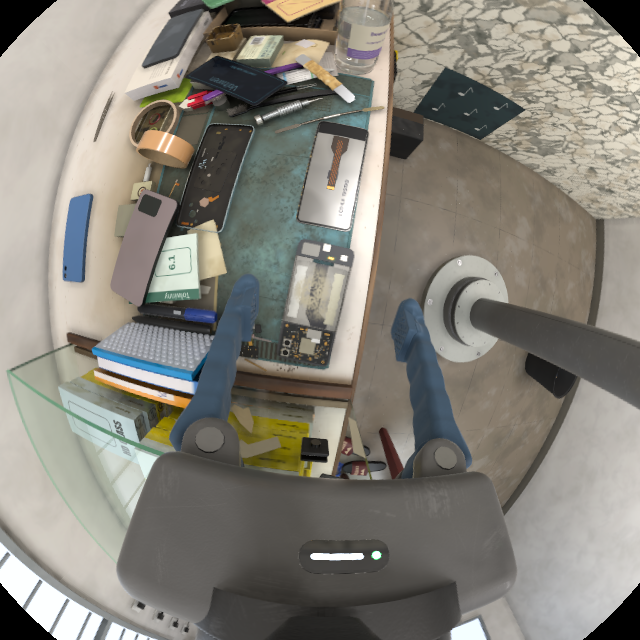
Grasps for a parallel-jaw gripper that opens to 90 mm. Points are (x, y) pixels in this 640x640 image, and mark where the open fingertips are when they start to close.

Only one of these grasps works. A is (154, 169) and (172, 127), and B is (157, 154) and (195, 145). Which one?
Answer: A

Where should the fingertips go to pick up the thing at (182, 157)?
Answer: [[154, 163], [170, 132]]

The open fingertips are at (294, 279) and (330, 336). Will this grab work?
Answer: No

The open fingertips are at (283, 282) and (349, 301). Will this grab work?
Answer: Yes

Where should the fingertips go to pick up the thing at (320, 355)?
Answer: [[279, 297], [347, 311]]

